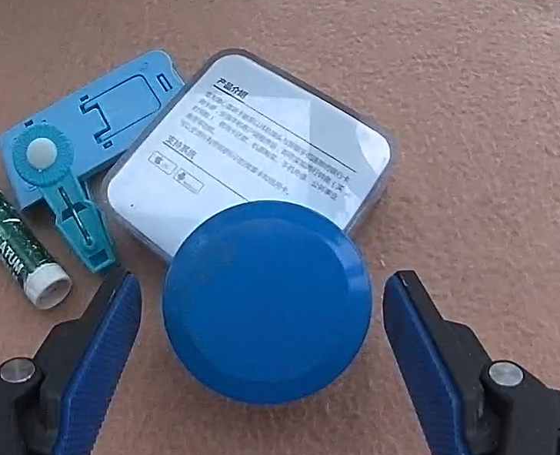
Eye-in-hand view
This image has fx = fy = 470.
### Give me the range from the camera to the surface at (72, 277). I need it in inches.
The depth of the surface at (72, 277) is 6.0 in.

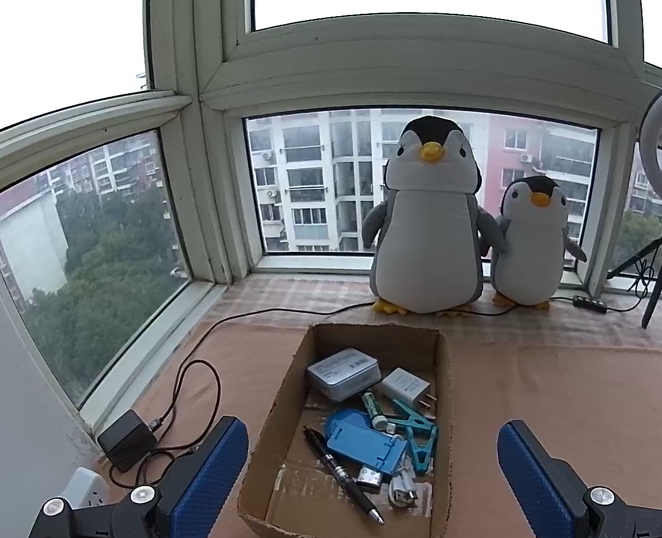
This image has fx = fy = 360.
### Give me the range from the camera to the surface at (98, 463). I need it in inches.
The depth of the surface at (98, 463) is 12.7 in.

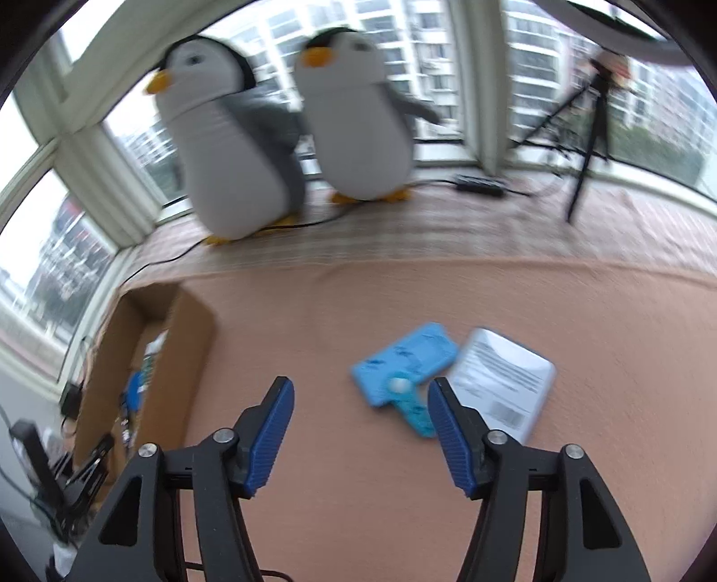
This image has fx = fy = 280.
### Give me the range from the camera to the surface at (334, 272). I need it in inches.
The depth of the surface at (334, 272) is 10.9 in.

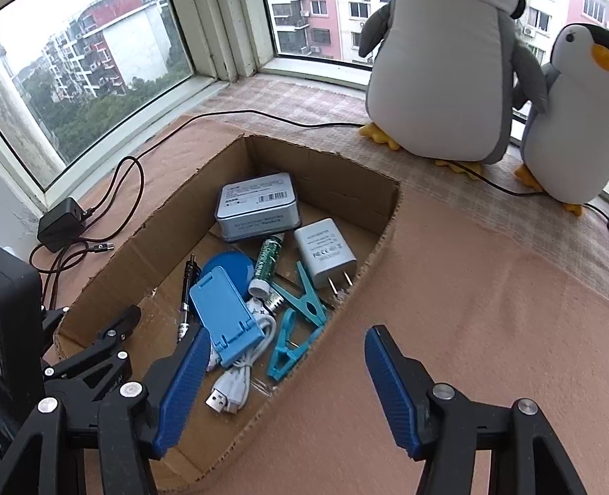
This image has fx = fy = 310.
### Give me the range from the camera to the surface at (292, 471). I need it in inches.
The depth of the surface at (292, 471) is 6.6 in.

